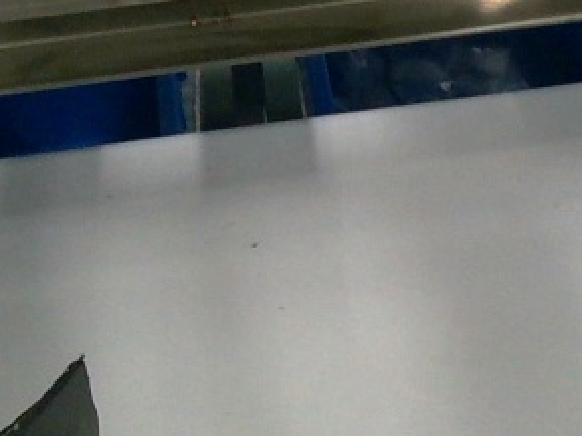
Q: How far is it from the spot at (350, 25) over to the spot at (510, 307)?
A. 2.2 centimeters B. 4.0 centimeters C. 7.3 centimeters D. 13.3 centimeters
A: D.
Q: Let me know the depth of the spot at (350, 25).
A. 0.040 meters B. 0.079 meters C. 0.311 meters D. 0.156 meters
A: C.
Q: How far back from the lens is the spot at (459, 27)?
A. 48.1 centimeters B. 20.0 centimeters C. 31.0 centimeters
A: C.
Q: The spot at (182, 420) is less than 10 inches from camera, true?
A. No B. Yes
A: A.
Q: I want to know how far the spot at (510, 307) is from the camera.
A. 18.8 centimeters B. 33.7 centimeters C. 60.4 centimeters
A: B.
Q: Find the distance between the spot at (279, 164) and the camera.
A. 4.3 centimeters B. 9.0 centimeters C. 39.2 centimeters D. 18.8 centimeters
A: C.
